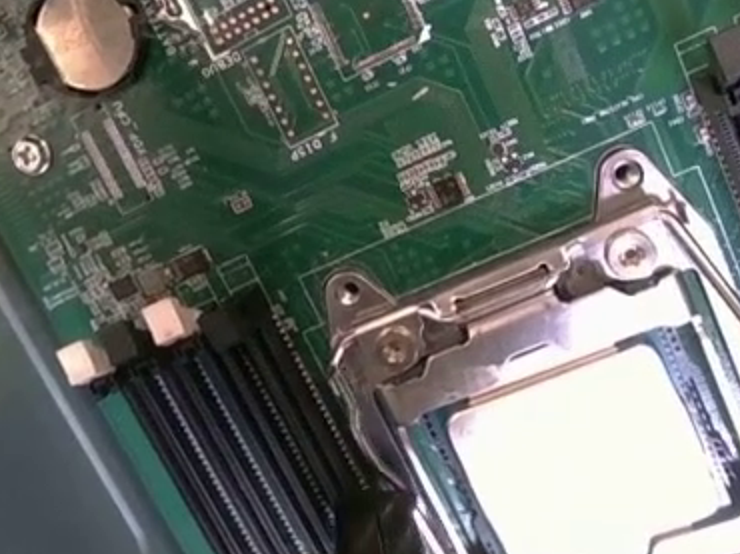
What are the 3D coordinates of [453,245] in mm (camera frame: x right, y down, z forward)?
(16, -6, 152)

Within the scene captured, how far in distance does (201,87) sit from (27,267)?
0.181 ft

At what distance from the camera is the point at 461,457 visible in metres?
0.16

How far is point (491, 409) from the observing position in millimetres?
153

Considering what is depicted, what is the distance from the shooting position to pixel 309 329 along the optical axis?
0.16 meters

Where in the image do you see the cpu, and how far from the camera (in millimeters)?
[601, 455], 153 millimeters

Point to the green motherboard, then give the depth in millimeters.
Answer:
(477, 87), 143 millimeters

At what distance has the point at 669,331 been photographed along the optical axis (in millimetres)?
147

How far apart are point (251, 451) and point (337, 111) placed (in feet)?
0.24

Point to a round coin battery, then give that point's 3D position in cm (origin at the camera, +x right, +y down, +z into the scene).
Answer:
[87, 39], at (-5.3, -4.4, 14.3)

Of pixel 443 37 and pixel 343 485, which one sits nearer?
pixel 443 37

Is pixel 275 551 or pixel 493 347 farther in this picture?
pixel 275 551

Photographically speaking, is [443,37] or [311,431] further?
[311,431]

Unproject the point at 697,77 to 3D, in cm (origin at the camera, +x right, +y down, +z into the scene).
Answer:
(5.6, -3.4, 13.9)

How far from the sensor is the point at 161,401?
0.539 ft

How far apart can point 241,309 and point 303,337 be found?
0.059ft

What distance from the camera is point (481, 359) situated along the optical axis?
150 millimetres

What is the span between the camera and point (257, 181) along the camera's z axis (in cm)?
15.3

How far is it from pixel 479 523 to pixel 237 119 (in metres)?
0.10

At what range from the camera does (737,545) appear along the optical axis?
0.16 metres
